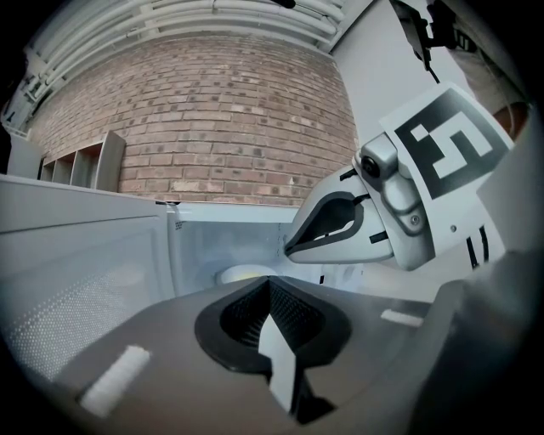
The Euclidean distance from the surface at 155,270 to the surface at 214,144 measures 537 mm.
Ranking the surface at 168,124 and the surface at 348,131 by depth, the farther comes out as the surface at 348,131.
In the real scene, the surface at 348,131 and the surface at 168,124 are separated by 1034 mm, point to point.
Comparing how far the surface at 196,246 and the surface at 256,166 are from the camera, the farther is the surface at 256,166.
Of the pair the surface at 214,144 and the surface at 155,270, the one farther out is the surface at 214,144.
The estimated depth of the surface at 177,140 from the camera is 444 mm.
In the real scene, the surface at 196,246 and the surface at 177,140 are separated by 472 mm, point to point.
